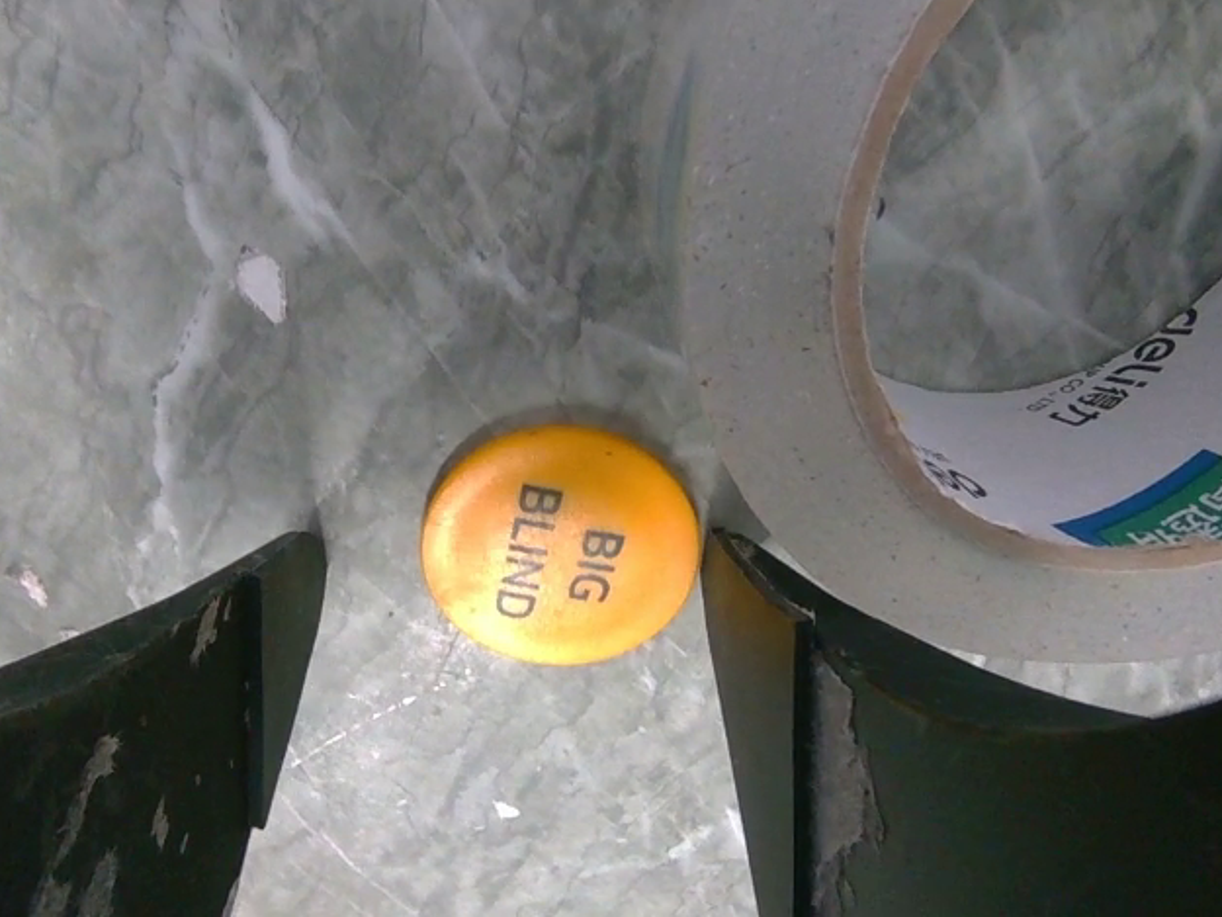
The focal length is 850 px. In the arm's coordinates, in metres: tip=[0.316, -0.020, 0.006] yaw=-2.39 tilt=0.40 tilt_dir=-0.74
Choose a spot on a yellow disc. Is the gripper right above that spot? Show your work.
Yellow disc: at (562, 536)
Going straight down, the gripper lands at: (512, 550)
Gap right in the image: about 0.009 m
Gap up in the image: about 0.005 m
Image right, in the arm's axes = (cos(yaw), sin(yaw)) = (cos(-2.39), sin(-2.39)) = (-0.731, -0.683)
Image up, in the arm's axes = (-sin(yaw), cos(yaw)) = (0.683, -0.731)
Move = gap right * image right + gap up * image up = 0.009 * (-0.731, -0.683) + 0.005 * (0.683, -0.731) = (-0.003, -0.010) m
Goal = tip + move = (0.316, -0.020) + (-0.003, -0.010) = (0.313, -0.030) m
Length of the move = sqrt((-0.003)^2 + (-0.010)^2) = 0.010 m
Lined up (within 0.02 m)? 0.010 < 0.02, so yes
